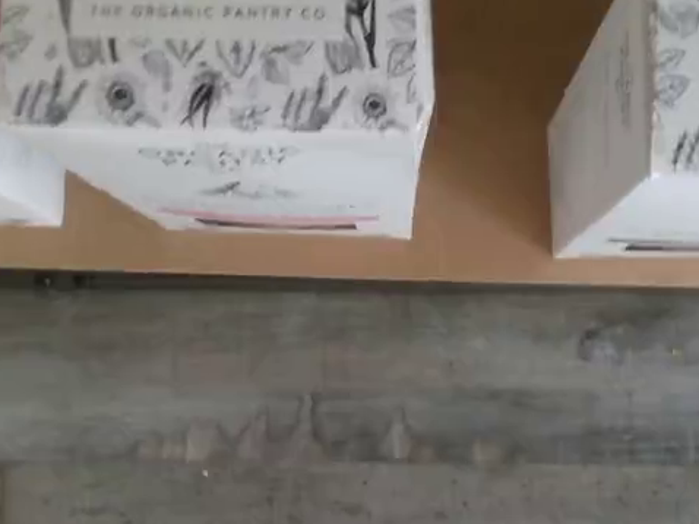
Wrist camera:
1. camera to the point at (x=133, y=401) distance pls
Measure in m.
Around 0.494 m
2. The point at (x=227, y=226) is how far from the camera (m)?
Around 0.404 m
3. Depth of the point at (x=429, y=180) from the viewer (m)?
Around 0.431 m
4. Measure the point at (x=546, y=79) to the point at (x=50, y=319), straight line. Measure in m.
Around 0.298 m
